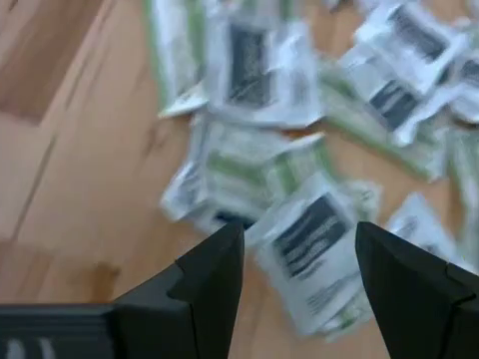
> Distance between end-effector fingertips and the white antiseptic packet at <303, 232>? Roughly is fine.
3 cm
